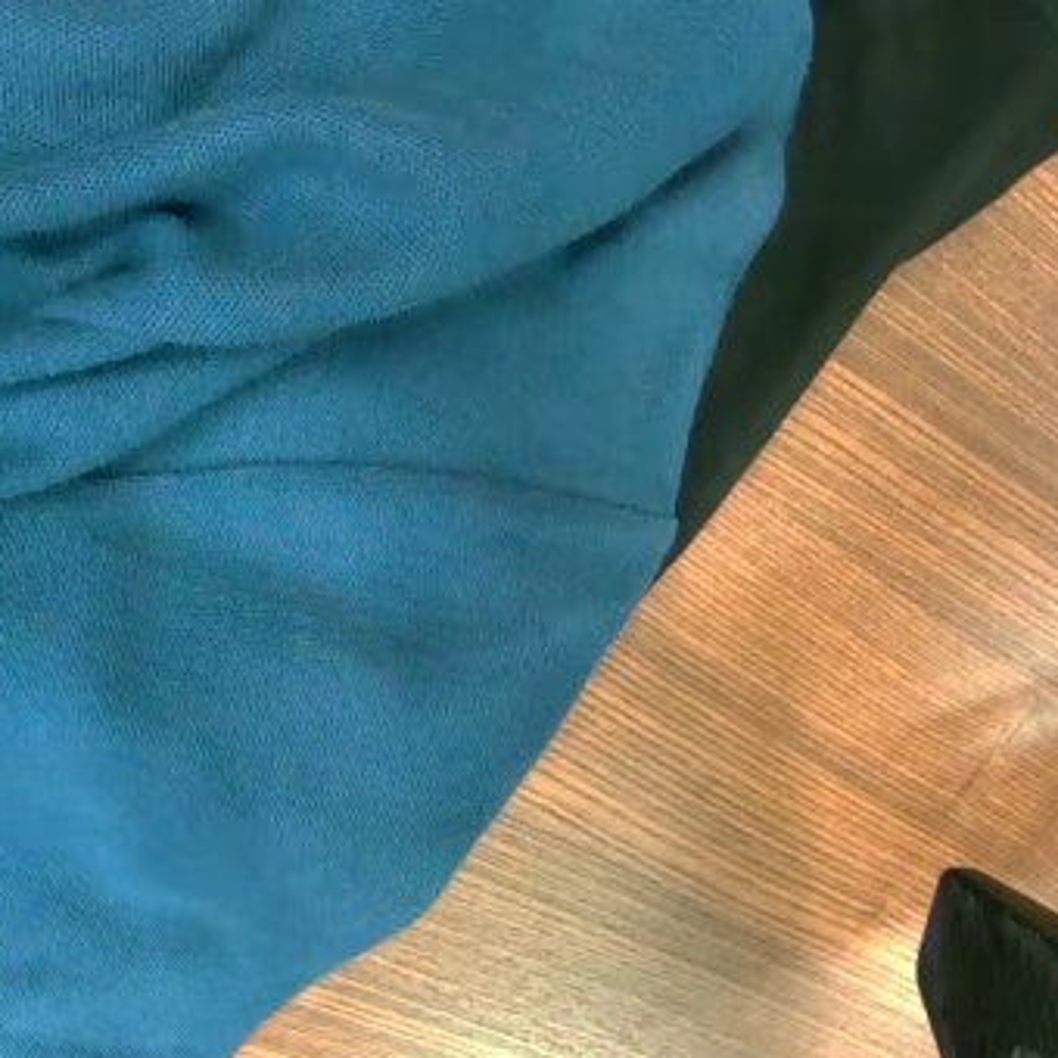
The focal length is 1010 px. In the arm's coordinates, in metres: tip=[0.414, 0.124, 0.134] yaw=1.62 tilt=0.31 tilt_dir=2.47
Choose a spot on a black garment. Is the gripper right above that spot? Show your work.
Black garment: pixel (950, 91)
Where the gripper would land: (323, 614)
Offset right in the image: about 0.132 m
Offset up in the image: about 0.106 m
Image right, in the arm's axes = (cos(yaw), sin(yaw)) = (cos(1.62), sin(1.62)) = (-0.049, 0.999)
Image up, in the arm's axes = (-sin(yaw), cos(yaw)) = (-0.999, -0.049)
Move = offset right * image right + offset up * image up = 0.132 * (-0.049, 0.999) + 0.106 * (-0.999, -0.049) = (-0.112, 0.127) m
Goal = tip + move = (0.414, 0.124) + (-0.112, 0.127) = (0.302, 0.251) m
Distance to move = sqrt((-0.112)^2 + 0.127^2) = 0.169 m
Lined up (within 0.02 m)? 0.169 >= 0.02, so no
